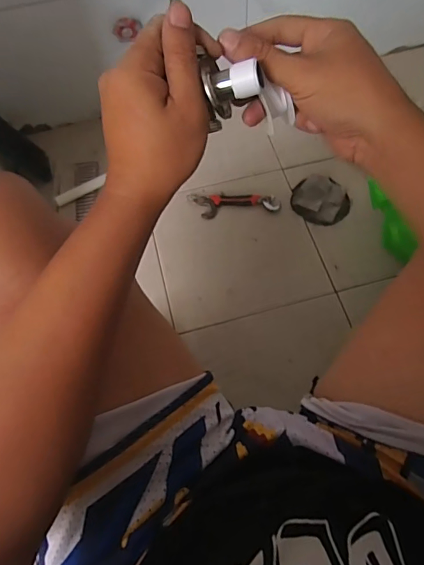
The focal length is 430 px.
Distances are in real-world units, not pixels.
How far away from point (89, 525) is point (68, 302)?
18.6 cm

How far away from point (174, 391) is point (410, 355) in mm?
205

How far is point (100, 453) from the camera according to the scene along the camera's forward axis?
1.095ft

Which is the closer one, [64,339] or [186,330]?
[64,339]

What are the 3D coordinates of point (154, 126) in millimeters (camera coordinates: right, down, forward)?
(-36, -100, 267)

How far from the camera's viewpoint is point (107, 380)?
32.1 cm

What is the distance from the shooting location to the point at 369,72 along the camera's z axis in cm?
27.4

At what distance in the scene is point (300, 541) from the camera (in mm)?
293

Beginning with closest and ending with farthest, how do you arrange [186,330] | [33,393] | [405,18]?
[33,393] < [186,330] < [405,18]

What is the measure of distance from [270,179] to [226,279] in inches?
9.88

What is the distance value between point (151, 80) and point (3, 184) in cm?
14.4

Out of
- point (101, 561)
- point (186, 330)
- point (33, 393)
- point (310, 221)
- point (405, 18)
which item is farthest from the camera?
point (405, 18)

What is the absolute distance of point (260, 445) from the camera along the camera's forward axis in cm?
39.8

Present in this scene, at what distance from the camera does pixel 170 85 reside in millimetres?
271

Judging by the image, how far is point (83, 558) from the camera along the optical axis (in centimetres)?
35.4

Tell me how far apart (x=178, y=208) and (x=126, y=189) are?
592 millimetres

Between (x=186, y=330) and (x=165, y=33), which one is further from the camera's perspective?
(x=186, y=330)

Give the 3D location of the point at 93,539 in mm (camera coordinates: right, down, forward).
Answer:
(-90, 195, 352)

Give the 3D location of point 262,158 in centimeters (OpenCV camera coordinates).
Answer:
(11.0, -26.9, 90.5)

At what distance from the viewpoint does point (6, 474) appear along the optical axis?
0.246 meters

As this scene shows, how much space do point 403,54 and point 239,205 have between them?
0.644 meters

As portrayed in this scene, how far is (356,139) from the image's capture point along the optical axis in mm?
291

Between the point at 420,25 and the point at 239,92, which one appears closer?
the point at 239,92
